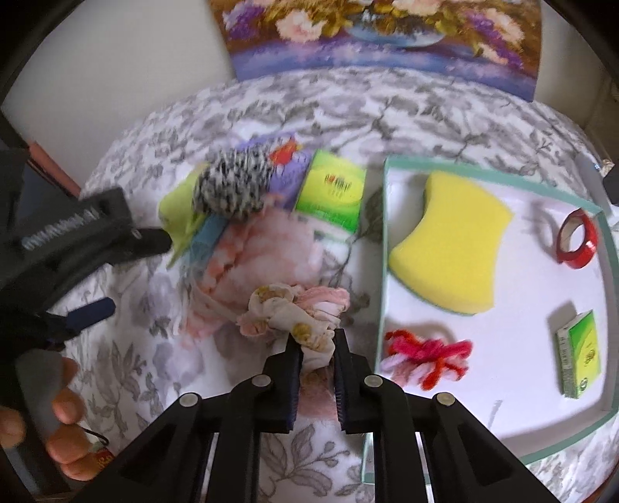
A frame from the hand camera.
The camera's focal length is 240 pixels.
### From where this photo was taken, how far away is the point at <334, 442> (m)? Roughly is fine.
0.14 meters

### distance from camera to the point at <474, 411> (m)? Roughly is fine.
0.12 meters

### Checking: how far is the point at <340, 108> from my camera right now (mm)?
242 millimeters

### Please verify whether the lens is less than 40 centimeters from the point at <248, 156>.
yes

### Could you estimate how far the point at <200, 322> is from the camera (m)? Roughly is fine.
0.16 meters

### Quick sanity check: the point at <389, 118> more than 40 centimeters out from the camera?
no

